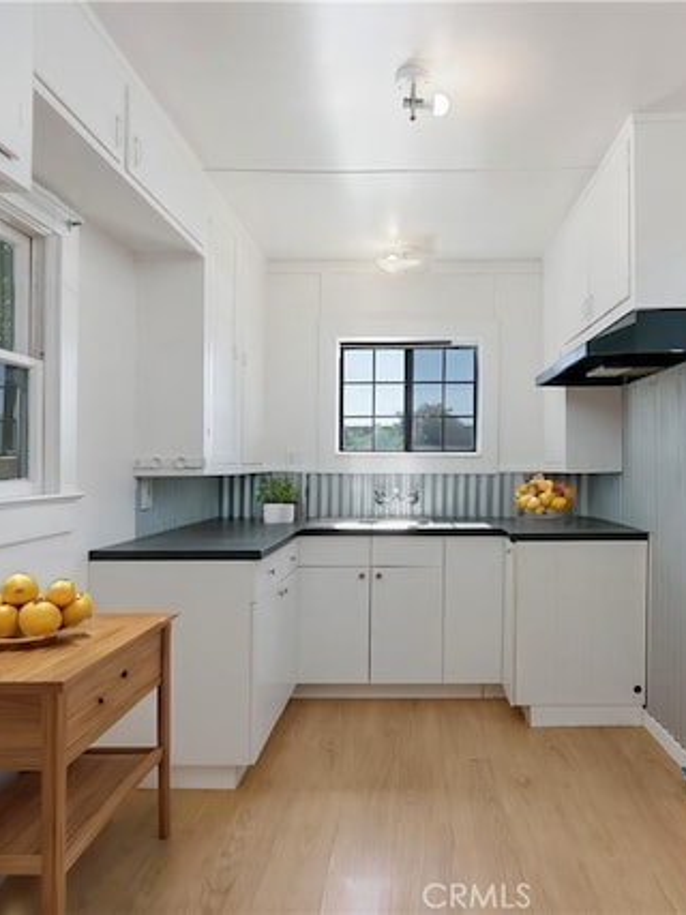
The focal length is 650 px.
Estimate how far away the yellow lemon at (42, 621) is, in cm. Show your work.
Opposite edges: (18, 619), (62, 619)
Actual size ~ 11.4 cm
Size in the image = 62 - 18 = 44 px
Distance from the camera = focal length * actual size / size in the image = 650 * 11.4 / 44 = 168.4 cm
